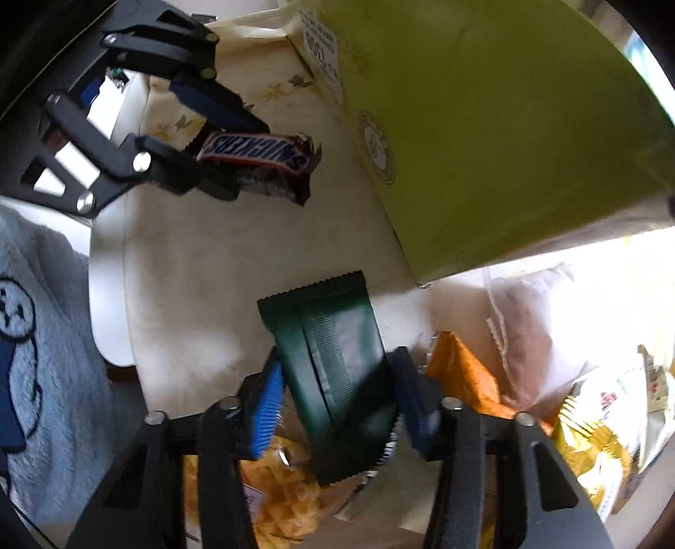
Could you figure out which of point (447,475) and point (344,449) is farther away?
Point (344,449).
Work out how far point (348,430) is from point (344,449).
About 0.4 in.
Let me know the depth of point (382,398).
About 4.1 in.
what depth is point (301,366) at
About 3.9 in.
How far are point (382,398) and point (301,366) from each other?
About 1.5 in.
